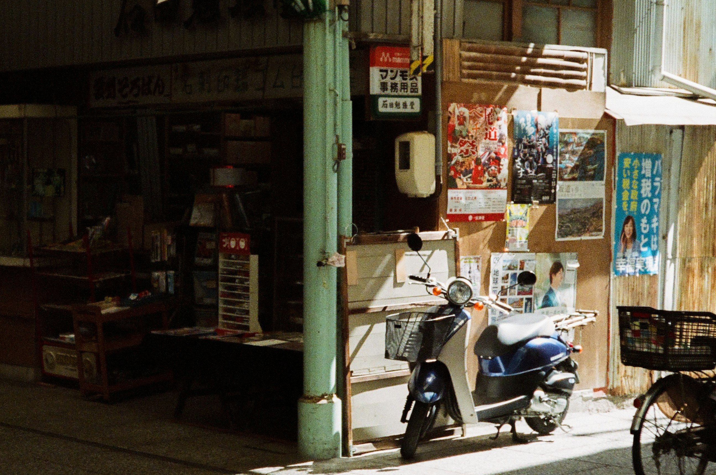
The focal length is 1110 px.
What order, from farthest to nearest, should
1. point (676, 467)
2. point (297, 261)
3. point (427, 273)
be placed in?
point (297, 261) → point (427, 273) → point (676, 467)

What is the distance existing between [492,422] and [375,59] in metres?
3.47

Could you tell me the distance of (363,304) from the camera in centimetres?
1002

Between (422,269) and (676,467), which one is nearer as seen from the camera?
(676,467)

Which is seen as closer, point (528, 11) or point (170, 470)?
point (170, 470)

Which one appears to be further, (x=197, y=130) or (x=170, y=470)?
(x=197, y=130)

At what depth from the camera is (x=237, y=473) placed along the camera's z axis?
30.1ft

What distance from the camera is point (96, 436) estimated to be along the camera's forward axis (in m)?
10.7

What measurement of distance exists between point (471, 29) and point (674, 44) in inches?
117

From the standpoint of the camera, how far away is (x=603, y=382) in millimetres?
12279

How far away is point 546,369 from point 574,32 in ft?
13.8

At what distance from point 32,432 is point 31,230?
411 cm

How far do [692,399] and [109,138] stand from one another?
8221 mm

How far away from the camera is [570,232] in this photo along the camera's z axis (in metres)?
11.8

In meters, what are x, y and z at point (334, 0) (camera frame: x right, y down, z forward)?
(-0.20, -2.03, 9.51)

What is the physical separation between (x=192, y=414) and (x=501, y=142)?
14.2 ft

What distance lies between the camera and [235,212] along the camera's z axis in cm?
1189

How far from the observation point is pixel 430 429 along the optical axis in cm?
988

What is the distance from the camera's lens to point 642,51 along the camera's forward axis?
12766 mm

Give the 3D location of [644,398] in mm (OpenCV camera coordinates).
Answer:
(2095, 1180, 8076)

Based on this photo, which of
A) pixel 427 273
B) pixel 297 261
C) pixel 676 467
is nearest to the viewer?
pixel 676 467

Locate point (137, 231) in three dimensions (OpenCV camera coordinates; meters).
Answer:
(-2.66, -0.07, 13.37)

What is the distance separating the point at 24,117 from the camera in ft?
44.9
